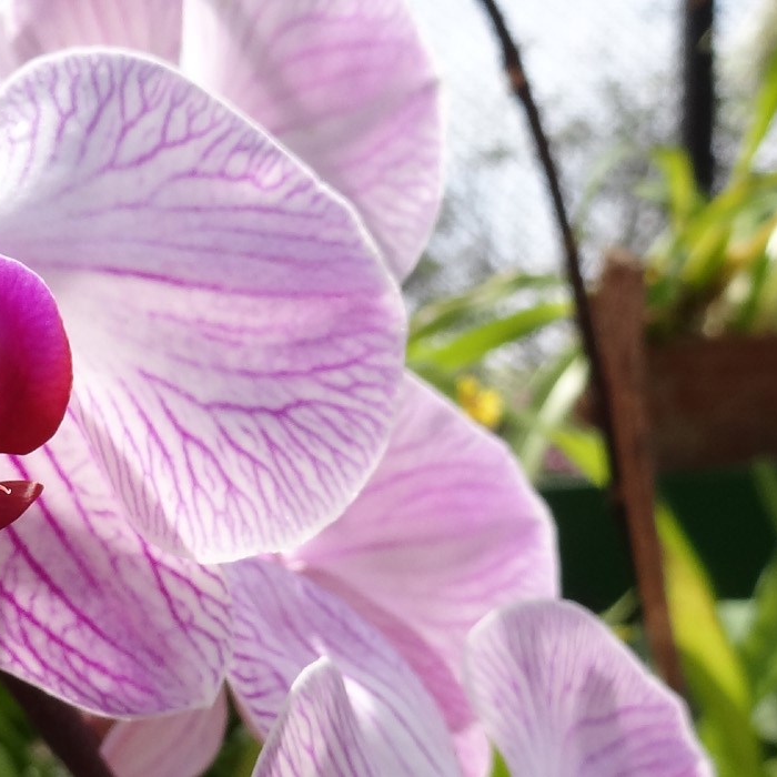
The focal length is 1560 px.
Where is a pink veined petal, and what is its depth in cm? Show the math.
Location: (193, 299)
Edges: (44, 60), (325, 520)
Apparent span = √((325 − 44)² + (520 − 60)²) = 539 px
True span ≈ 4.4 cm
Distance = focal length × true span ÷ apparent span = 1560 × 4.4 ÷ 539 = 12.7 cm
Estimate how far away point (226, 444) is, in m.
0.132
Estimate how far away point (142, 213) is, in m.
0.127
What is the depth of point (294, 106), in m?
0.152
